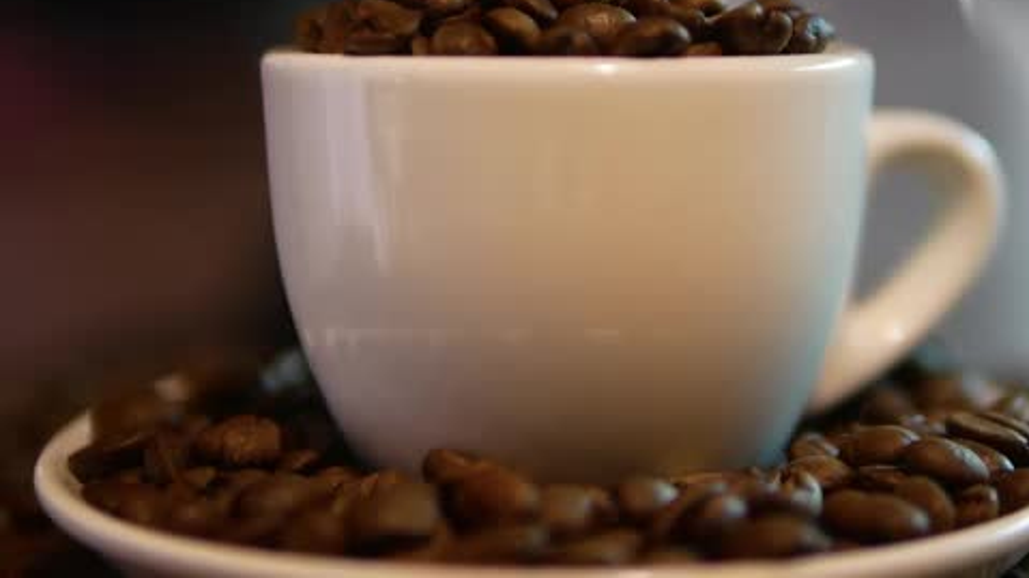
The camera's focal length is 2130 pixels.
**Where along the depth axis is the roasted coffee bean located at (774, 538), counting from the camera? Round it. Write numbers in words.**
twenty-one centimetres

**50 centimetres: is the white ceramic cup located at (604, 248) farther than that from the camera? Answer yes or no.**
no

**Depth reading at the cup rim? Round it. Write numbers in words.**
twenty-three centimetres

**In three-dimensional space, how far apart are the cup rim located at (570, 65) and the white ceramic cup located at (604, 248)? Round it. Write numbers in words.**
two centimetres

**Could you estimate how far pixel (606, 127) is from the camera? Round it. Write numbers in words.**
twenty-three centimetres

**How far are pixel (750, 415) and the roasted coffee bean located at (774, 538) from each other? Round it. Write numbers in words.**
four centimetres

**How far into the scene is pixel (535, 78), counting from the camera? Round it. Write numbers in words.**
twenty-two centimetres

